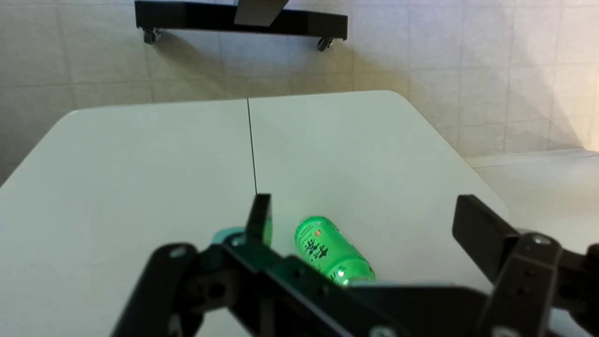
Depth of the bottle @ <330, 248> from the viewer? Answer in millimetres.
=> About 432 millimetres.
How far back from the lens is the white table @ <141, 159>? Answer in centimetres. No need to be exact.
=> Looks like 46 centimetres.
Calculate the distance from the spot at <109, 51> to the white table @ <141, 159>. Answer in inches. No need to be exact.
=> roughly 33 inches
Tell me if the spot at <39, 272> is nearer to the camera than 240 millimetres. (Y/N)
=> N.
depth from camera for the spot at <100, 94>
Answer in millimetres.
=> I'd estimate 1131 millimetres.
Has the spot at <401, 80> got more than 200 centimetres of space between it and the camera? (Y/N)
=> N.
